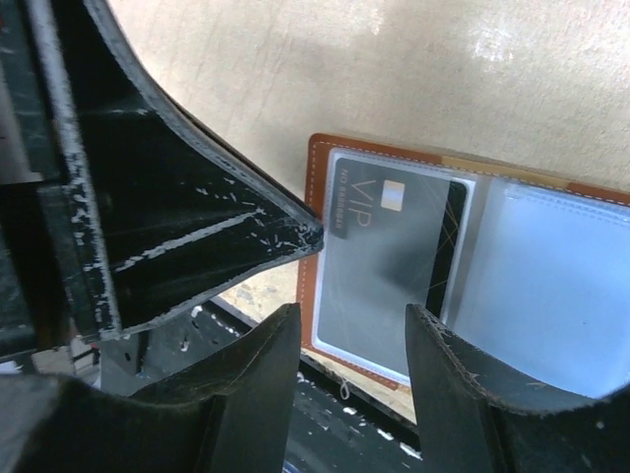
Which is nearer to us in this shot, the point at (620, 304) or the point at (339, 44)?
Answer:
The point at (620, 304)
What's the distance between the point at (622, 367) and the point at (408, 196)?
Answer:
3.6in
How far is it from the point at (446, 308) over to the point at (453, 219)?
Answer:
1.4in
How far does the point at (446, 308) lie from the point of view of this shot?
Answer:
6.3in
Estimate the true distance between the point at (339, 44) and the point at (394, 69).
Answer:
1.1in
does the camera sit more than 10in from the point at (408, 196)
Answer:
No
